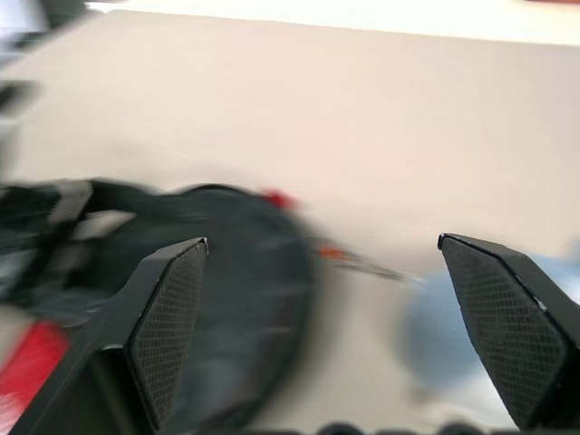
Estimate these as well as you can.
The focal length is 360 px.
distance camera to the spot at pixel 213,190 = 27.2 centimeters
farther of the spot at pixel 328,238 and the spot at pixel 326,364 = The spot at pixel 328,238
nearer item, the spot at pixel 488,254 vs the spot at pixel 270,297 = The spot at pixel 488,254
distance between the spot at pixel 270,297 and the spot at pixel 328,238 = 5.7 centimeters
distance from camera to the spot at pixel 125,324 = 6.3 centimeters
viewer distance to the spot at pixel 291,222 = 25.1 centimeters
